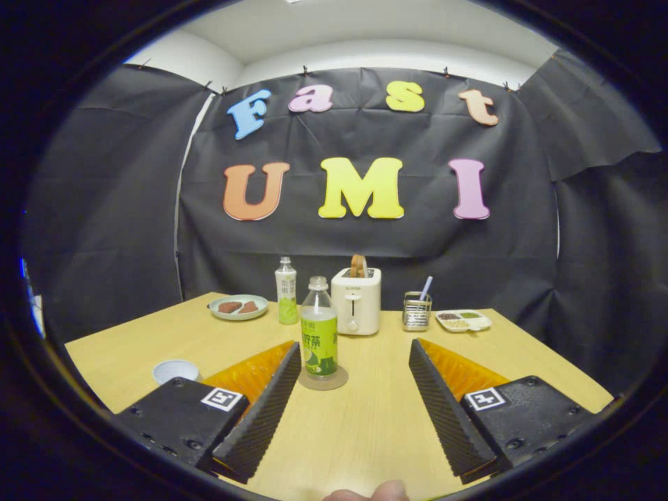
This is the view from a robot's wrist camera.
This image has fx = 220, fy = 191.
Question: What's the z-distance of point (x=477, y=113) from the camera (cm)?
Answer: 74.1 centimeters.

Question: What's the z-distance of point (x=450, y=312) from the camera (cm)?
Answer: 65.3 centimeters.

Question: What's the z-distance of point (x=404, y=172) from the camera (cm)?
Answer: 86.5 centimeters.

